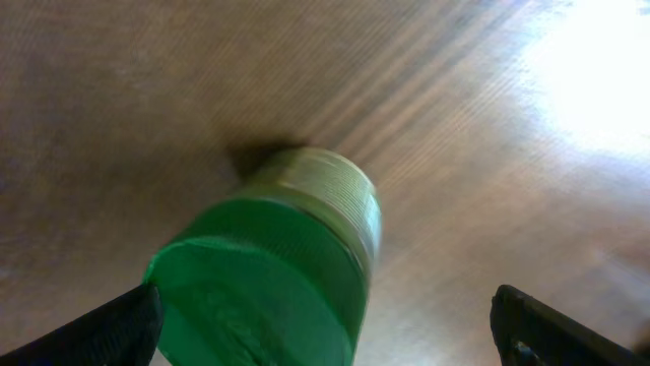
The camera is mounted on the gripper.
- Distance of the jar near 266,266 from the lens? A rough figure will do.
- It's about 9 centimeters away.
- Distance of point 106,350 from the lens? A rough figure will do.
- It's about 7 centimeters away.
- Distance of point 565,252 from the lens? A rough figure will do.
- It's about 21 centimeters away.
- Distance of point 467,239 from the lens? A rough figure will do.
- It's about 20 centimeters away.
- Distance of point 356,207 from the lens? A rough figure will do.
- It's about 14 centimeters away.
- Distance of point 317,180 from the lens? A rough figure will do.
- It's about 14 centimeters away.
